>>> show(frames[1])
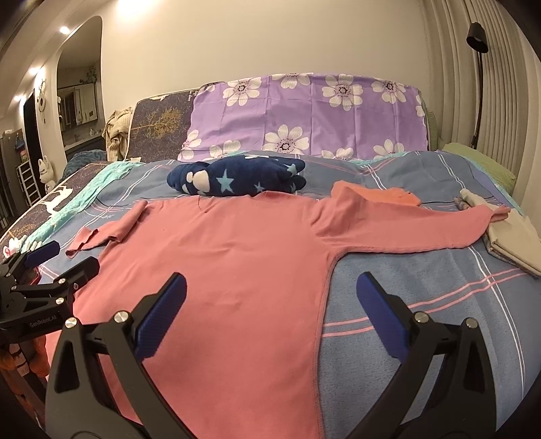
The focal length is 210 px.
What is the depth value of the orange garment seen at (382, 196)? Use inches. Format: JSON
{"answer_in": 15.1}
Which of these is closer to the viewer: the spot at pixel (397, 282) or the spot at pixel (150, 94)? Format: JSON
{"answer": "spot at pixel (397, 282)"}
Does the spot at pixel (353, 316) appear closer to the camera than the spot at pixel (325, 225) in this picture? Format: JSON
{"answer": true}
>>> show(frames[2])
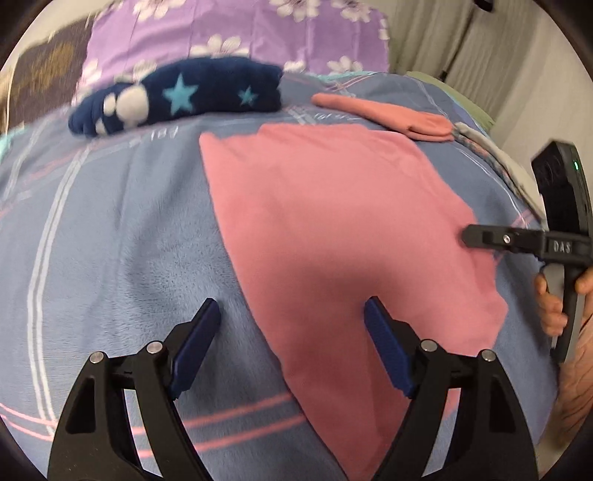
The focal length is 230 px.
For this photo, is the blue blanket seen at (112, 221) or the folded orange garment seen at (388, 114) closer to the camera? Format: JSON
{"answer": "blue blanket"}
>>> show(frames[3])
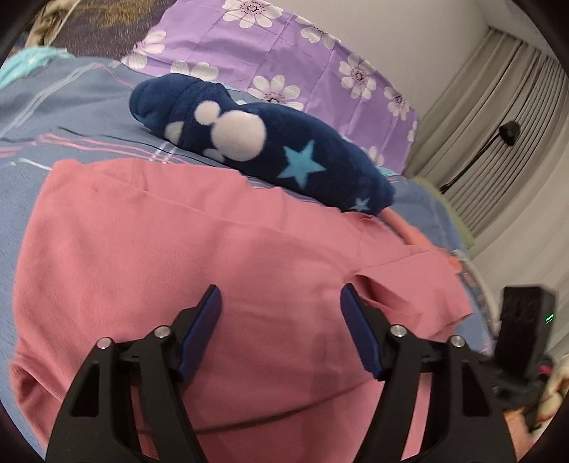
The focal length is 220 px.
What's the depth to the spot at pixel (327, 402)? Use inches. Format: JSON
{"answer_in": 3.8}
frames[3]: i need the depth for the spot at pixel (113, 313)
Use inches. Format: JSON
{"answer_in": 3.0}
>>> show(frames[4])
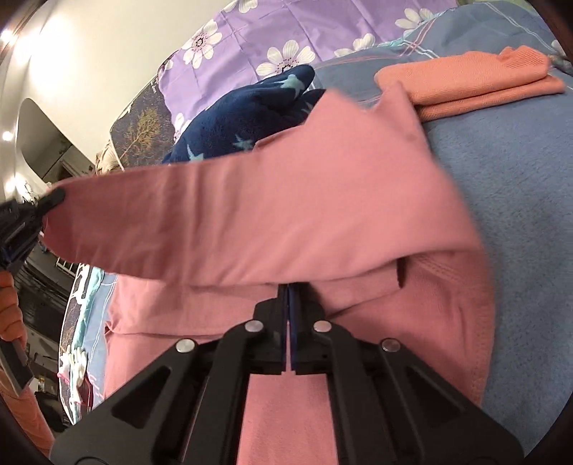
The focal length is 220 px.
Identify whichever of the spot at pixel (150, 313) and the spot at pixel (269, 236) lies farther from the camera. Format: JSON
{"answer": "spot at pixel (150, 313)"}
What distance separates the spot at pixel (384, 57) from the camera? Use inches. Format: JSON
{"answer_in": 14.7}
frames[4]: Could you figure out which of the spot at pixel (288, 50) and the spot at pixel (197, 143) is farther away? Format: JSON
{"answer": "spot at pixel (288, 50)"}
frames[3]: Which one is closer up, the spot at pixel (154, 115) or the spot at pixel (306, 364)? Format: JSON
{"answer": "spot at pixel (306, 364)"}
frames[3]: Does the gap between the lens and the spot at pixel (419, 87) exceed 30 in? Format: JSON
{"answer": true}
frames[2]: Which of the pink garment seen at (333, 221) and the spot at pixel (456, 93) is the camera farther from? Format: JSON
{"answer": "spot at pixel (456, 93)"}
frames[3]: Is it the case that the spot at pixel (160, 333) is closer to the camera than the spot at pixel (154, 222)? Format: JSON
{"answer": true}
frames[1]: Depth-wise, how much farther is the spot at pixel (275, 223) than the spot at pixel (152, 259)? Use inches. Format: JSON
{"answer_in": 3.1}
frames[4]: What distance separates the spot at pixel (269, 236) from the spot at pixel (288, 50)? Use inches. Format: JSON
{"answer_in": 33.2}
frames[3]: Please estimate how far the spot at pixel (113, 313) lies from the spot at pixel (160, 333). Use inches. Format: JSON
{"answer_in": 1.3}
